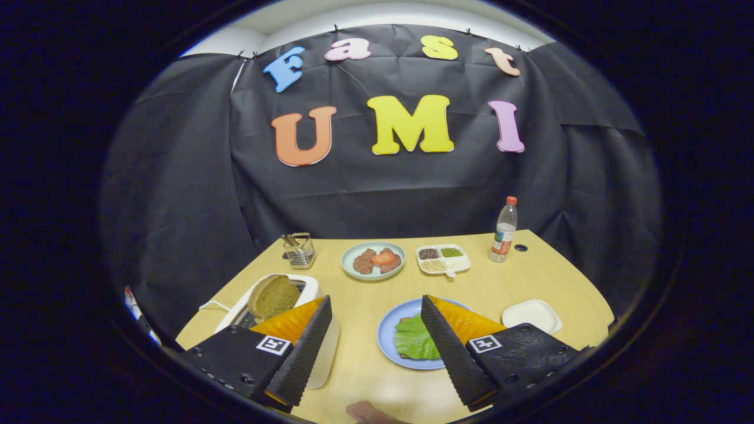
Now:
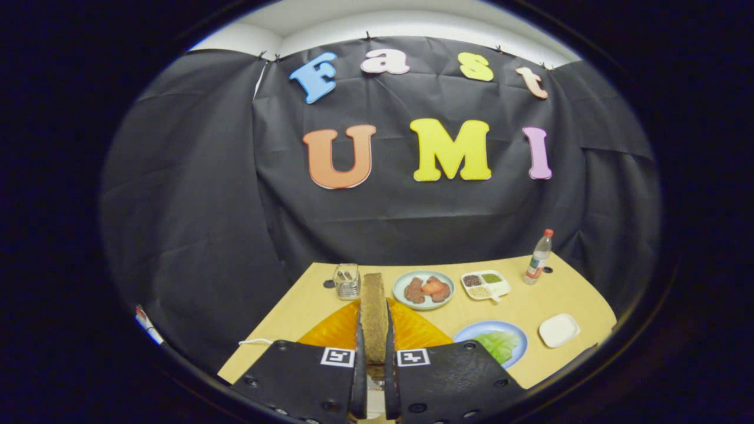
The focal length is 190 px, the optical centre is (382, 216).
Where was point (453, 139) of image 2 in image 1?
[411, 113]
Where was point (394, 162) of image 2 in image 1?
[354, 138]
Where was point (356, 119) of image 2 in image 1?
[319, 102]
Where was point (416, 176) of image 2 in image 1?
[374, 150]
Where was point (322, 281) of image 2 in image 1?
[282, 253]
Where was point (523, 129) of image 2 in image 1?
[489, 103]
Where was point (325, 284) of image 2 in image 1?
[284, 255]
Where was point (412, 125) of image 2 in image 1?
[369, 102]
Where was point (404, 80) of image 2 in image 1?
[364, 64]
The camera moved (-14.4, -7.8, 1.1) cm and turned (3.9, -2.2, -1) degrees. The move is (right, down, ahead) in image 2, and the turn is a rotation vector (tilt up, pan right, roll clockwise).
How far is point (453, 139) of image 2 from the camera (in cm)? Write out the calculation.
Match in image 1: (411, 113)
Lens distortion: too large to triangulate
Estimated depth ≈ 72.1 cm
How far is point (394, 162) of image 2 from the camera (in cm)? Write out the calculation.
Match in image 1: (354, 138)
Lens distortion: too large to triangulate
Estimated depth ≈ 77.1 cm
